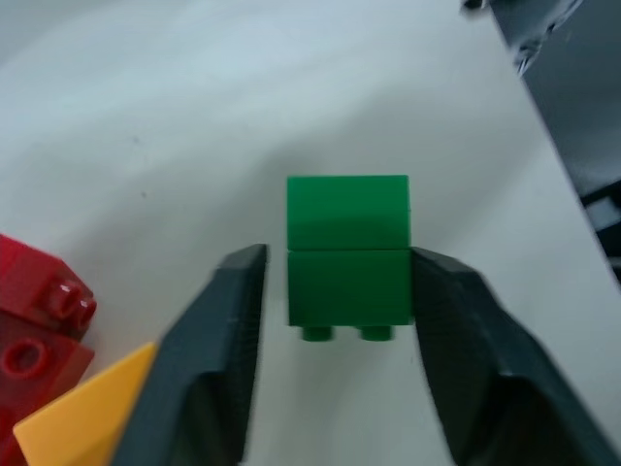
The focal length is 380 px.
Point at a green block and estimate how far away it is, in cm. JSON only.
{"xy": [335, 213], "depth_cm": 9.8}
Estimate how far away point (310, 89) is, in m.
0.177
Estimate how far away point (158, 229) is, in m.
0.137
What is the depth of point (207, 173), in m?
0.150
